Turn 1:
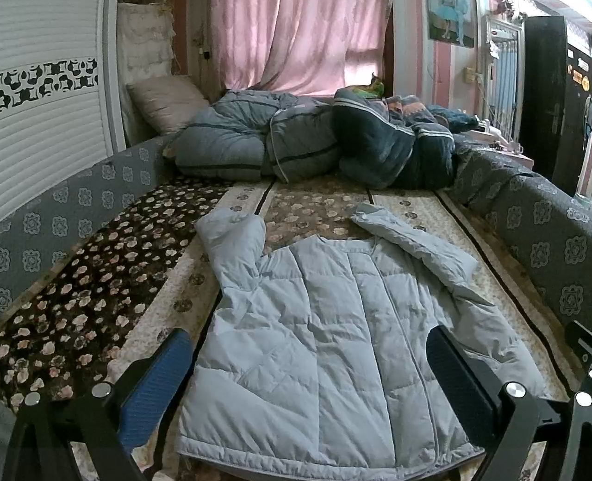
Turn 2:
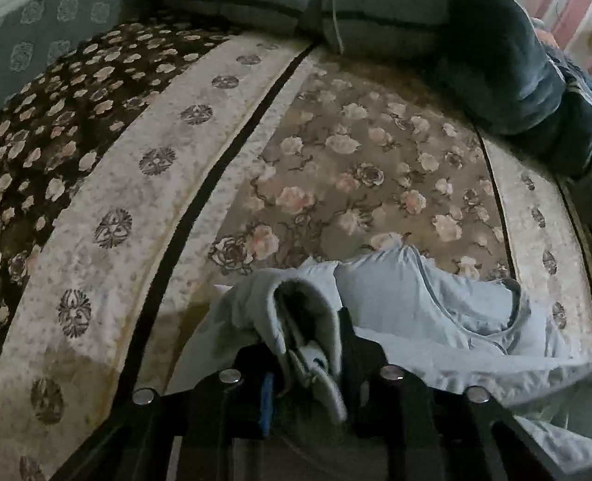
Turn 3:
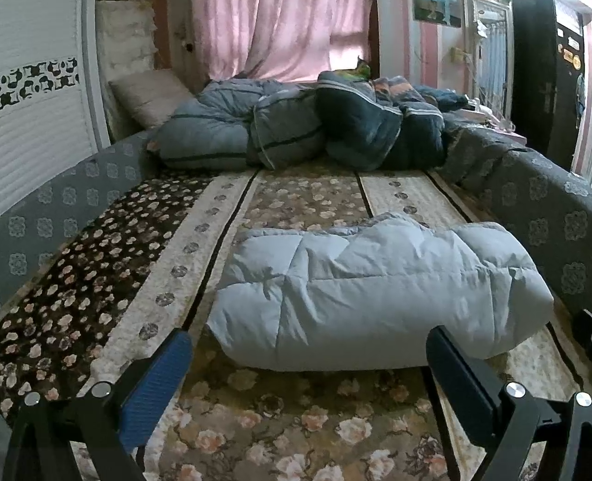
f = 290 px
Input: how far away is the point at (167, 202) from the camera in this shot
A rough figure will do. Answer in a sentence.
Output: The point at (167, 202) has a depth from the camera of 1.03 metres.
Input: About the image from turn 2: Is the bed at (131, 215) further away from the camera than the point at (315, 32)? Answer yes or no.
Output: no
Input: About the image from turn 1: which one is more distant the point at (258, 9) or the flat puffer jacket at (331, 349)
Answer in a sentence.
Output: Between the point at (258, 9) and the flat puffer jacket at (331, 349), the greater distance from the camera belongs to the point at (258, 9).
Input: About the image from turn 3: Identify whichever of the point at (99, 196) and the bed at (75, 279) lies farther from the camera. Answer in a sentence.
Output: Between the point at (99, 196) and the bed at (75, 279), the one lying at greater depth is the point at (99, 196).
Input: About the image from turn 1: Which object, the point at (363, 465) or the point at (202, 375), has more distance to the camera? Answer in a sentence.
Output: From the camera's viewpoint, the farther of the point at (363, 465) and the point at (202, 375) is the point at (202, 375).
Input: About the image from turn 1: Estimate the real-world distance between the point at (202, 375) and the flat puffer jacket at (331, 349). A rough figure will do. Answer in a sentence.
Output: Going straight from the point at (202, 375) to the flat puffer jacket at (331, 349) covers 0.21 metres.
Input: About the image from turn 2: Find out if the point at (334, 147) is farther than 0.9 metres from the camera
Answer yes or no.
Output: no
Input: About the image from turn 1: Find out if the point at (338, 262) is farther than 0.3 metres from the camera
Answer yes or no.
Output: yes
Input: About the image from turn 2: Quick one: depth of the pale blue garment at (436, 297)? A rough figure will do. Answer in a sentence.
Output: Along the camera's viewing axis, the pale blue garment at (436, 297) is 0.23 metres out.
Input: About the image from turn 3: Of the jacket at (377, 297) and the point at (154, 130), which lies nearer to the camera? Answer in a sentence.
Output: Between the jacket at (377, 297) and the point at (154, 130), the one closer to the camera is the jacket at (377, 297).
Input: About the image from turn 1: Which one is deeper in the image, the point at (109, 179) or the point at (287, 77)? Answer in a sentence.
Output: Checking the point at (287, 77) against the point at (109, 179), the farther from the camera turns out to be the point at (287, 77).
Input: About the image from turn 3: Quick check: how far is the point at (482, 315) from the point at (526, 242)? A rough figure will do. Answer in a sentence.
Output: The segment joining the point at (482, 315) and the point at (526, 242) has a length of 0.41 metres.
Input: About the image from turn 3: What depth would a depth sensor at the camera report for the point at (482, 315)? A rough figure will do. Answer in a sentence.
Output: The distance from the camera to the point at (482, 315) is 0.35 metres.
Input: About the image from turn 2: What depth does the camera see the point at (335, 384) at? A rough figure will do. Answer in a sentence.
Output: The distance from the camera to the point at (335, 384) is 0.08 metres.
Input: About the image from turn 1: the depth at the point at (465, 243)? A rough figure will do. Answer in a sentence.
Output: The camera is separated from the point at (465, 243) by 0.77 metres.
